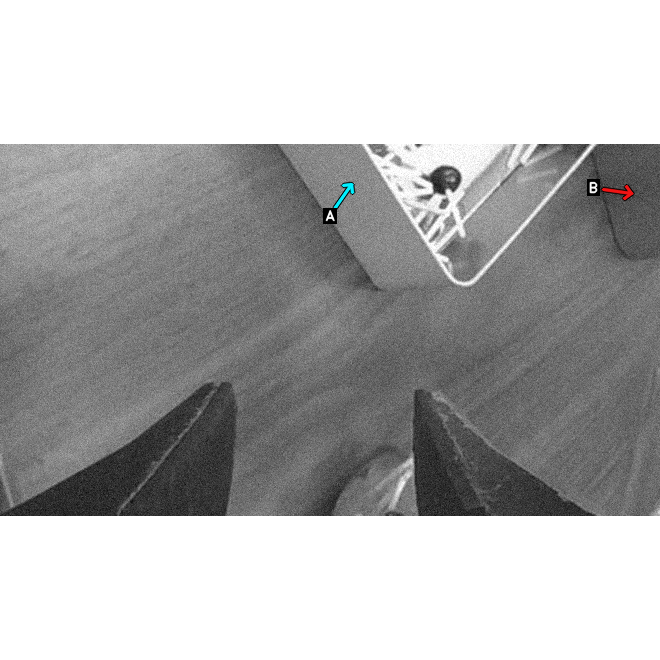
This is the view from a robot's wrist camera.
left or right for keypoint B Right.
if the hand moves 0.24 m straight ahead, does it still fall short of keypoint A No.
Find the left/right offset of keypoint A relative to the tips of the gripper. 0.005 m right.
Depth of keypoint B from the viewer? Approx. 0.415 m.
